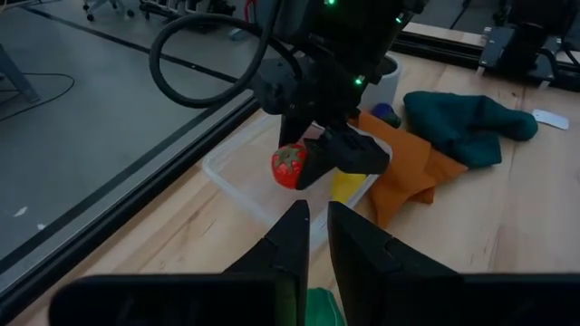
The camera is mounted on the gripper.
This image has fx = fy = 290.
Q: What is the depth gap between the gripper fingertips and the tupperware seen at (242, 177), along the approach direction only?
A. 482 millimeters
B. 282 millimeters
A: B
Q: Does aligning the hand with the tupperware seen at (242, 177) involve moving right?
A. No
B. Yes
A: A
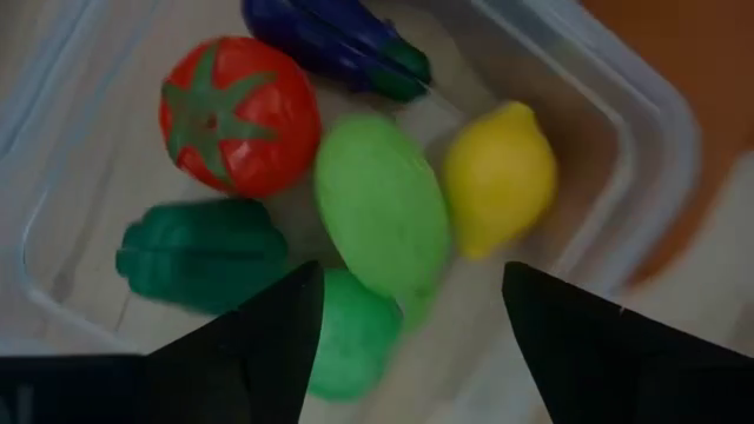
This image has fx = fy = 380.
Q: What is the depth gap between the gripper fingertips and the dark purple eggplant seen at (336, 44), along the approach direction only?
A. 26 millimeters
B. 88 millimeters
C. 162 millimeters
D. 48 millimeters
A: D
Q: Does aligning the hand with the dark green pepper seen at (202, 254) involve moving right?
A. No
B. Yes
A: A
